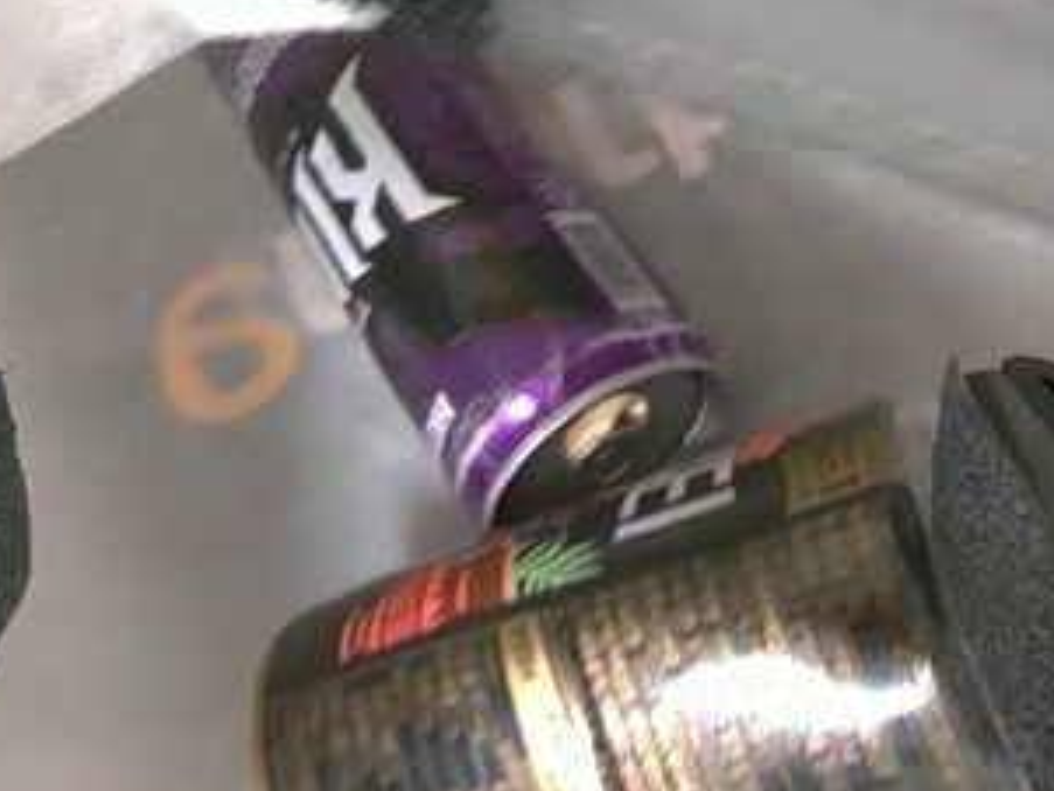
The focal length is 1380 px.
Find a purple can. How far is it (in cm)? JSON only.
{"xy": [555, 379], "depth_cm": 24.2}
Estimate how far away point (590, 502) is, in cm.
22.6
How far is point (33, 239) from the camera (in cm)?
35.7
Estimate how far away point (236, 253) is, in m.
0.335
